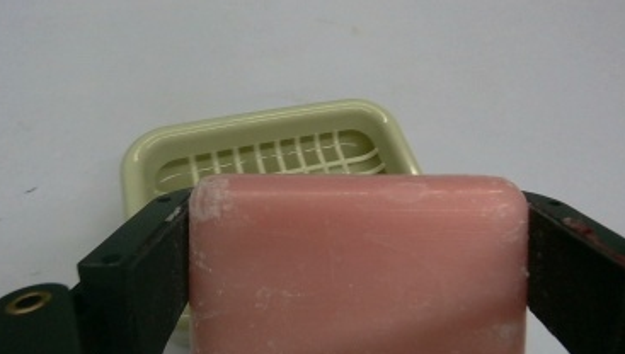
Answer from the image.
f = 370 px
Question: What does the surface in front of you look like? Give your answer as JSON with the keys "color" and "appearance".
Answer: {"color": "whitish grey", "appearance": "plain and flat, with a few small dark marks"}

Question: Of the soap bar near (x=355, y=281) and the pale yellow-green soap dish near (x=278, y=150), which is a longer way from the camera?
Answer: pale yellow-green soap dish

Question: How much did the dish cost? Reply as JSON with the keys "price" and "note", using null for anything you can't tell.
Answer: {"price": null, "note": "The photo doesn't show what the dish cost, so I can't tell."}

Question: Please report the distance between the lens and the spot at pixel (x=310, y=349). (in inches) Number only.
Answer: 2.9

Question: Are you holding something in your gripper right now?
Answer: Yes, a pink block.

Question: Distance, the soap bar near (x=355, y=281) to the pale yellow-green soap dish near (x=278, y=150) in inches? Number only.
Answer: 4.3

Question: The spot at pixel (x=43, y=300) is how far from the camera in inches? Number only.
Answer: 2.4

